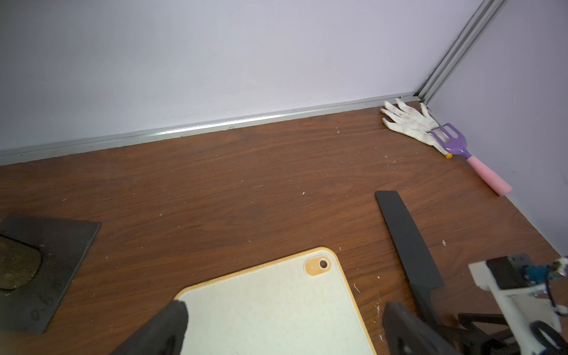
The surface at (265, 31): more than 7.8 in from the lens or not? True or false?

True.

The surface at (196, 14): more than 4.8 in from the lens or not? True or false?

True.

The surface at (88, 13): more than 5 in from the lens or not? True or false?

True.

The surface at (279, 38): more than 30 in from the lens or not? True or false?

False.

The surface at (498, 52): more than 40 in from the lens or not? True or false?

False.

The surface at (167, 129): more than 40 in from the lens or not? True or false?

False.

